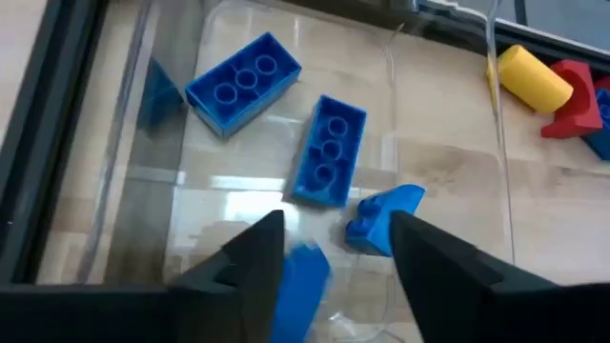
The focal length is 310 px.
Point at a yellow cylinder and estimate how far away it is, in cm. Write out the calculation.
Pixel: (528, 77)
Endpoints: (500, 56), (563, 105)
Size in the image = √((563 − 500)² + (105 − 56)²) = 80 px
Physical size ≈ 6.6 cm
Distance = focal length × physical size / size in the image = 310 × 6.6 / 80 = 25.6 cm
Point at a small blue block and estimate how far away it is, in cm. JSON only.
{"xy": [367, 230], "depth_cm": 17.6}
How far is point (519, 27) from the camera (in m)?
0.269
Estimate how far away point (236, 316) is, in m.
0.061
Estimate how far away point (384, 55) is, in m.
0.245
